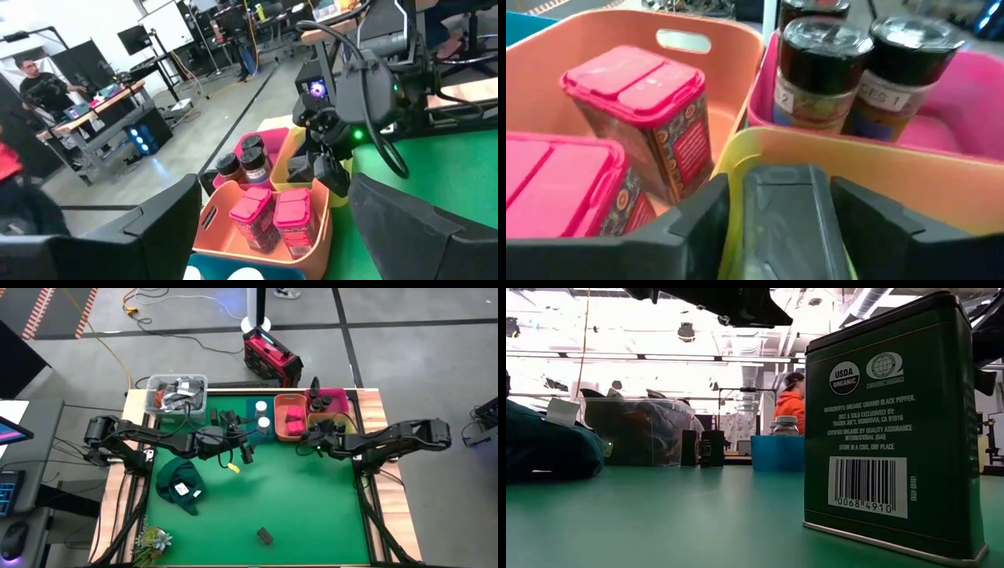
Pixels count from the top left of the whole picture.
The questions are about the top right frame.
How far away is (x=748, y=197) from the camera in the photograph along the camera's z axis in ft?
0.279

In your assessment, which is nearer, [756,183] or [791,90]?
[756,183]

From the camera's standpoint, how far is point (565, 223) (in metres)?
0.077

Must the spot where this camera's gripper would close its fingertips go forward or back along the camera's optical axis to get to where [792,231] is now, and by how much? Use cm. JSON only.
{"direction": "back", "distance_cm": 3.3}

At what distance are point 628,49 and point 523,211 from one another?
10.1 cm

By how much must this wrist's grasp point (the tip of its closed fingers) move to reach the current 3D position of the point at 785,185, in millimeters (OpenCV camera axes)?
(-1, -3, -21)

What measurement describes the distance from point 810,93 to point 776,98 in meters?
0.023

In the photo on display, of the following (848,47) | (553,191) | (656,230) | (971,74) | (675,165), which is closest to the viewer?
(656,230)

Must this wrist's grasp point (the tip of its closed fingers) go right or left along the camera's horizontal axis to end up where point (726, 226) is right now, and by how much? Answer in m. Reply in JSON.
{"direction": "left", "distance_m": 0.023}

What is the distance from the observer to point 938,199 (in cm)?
14.3

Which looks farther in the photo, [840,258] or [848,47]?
[848,47]

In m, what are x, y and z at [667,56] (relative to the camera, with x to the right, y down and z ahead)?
(-0.079, -0.072, 0.215)

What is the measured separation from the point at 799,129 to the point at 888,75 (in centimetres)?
5.4

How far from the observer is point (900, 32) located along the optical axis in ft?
0.430

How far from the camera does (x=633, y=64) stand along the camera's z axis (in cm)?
13.4

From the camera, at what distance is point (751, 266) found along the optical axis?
0.069 m

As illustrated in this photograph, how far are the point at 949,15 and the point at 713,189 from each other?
11.748ft

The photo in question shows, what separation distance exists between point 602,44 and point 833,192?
0.685 feet

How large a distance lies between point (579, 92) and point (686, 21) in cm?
10.7

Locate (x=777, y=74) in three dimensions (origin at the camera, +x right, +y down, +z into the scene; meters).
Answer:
(0.010, -0.036, 0.137)

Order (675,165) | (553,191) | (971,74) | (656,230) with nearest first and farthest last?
(656,230)
(553,191)
(675,165)
(971,74)

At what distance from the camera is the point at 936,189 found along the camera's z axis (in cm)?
13.9

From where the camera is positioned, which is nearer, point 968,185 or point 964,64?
point 968,185

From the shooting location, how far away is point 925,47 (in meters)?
0.120

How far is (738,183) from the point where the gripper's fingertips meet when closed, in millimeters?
35

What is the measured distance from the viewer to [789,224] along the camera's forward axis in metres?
0.078

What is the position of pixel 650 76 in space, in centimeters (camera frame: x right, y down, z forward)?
(-5.5, -3.3, 12.8)
